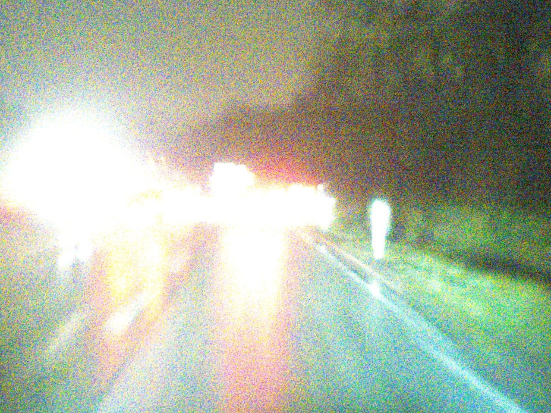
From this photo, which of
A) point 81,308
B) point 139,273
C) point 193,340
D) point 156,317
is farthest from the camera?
point 139,273

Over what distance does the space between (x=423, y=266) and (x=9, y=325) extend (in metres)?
8.11

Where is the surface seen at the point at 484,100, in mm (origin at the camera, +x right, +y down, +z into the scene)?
(10580, -5120, 34992)

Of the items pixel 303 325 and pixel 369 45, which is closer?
pixel 303 325

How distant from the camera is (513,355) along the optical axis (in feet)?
21.8

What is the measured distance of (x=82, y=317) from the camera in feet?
26.7

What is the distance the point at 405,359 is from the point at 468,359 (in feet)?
2.03

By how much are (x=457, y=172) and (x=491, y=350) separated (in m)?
16.6

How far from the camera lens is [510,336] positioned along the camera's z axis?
7.41 metres

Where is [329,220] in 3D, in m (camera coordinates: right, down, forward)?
(2.34, 0.59, 30.06)

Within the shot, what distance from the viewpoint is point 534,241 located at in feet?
54.3

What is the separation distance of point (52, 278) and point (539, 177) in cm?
1710

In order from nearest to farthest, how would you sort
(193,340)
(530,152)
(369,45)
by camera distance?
1. (193,340)
2. (530,152)
3. (369,45)

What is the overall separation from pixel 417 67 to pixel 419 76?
0.67 meters

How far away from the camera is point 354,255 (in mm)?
16177

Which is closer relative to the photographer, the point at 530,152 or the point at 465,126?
the point at 530,152

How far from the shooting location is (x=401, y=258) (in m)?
14.7

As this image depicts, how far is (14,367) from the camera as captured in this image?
6.04m

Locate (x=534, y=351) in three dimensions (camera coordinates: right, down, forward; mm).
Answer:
(2470, 1325, 6648)

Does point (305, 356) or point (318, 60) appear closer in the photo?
point (305, 356)

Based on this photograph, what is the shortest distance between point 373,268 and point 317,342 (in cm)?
653

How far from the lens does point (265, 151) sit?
7486 centimetres

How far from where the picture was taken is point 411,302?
387 inches
